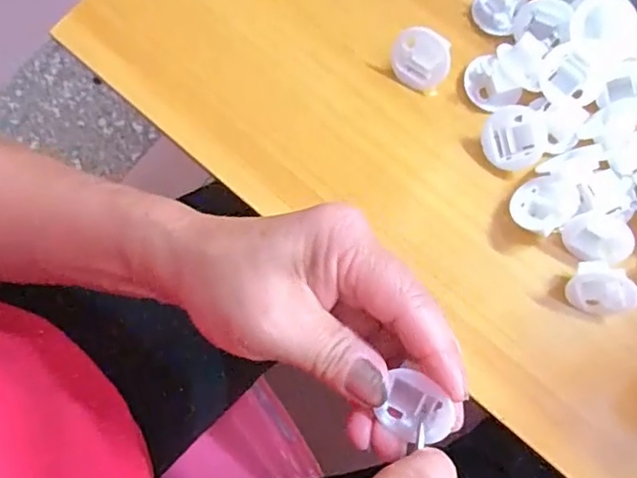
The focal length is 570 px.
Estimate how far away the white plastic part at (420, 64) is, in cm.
31.5
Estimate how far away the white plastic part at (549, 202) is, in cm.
29.6
